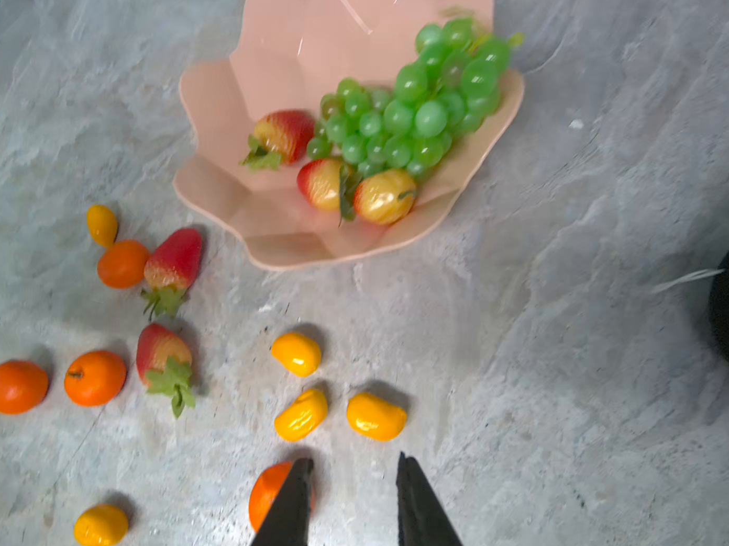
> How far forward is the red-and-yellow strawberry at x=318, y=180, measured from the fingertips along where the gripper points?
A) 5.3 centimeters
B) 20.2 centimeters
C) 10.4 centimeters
B
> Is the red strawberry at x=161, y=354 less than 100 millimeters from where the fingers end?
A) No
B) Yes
A
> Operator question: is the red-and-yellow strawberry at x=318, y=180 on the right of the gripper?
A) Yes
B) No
B
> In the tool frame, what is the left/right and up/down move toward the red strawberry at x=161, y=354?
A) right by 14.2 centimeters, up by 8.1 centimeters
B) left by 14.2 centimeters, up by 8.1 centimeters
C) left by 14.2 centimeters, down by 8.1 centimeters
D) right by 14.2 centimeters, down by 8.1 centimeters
C
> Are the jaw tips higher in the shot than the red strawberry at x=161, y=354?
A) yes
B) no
B
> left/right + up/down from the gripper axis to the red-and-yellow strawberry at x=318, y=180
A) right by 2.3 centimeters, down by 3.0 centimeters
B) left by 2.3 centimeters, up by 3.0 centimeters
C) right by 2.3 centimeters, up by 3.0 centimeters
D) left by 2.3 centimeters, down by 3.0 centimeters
B
